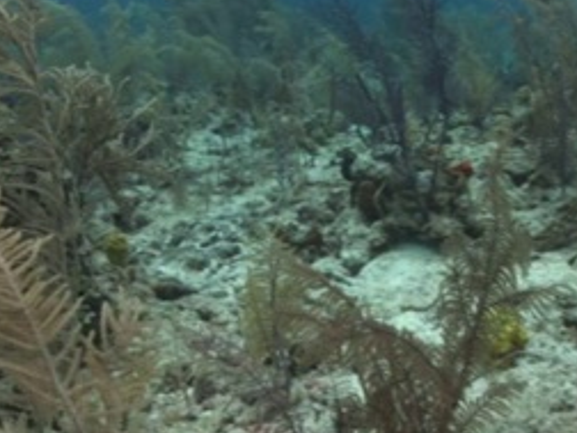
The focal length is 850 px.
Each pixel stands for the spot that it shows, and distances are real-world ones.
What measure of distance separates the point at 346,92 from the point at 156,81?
2.90 metres

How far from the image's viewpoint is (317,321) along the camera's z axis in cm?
375

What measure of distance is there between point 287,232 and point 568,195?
2167 millimetres

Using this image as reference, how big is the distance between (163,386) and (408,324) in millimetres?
1415

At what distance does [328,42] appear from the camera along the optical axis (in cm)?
1292

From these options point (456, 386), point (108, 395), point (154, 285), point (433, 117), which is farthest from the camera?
point (433, 117)

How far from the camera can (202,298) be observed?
5.79m

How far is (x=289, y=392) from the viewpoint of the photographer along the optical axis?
4.43m

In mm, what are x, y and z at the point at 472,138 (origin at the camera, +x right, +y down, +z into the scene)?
(1801, -762, 8155)

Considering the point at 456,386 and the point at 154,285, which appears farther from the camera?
the point at 154,285

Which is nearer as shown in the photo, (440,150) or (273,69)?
(440,150)

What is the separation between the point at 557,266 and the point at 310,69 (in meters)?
7.31

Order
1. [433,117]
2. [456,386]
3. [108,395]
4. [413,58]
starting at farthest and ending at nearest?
1. [413,58]
2. [433,117]
3. [456,386]
4. [108,395]

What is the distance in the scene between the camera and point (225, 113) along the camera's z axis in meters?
10.6

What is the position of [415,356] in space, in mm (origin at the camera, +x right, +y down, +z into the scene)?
(553, 606, 3692)

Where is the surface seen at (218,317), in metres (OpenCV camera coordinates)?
(-0.41, 0.62, 5.51)

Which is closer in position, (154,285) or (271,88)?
(154,285)

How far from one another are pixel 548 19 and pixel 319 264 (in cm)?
331

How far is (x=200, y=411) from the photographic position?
4.60 meters

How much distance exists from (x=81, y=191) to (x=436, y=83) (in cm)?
340

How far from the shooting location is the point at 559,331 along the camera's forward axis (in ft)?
15.3

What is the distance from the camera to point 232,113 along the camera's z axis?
10.6 m

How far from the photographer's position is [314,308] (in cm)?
405
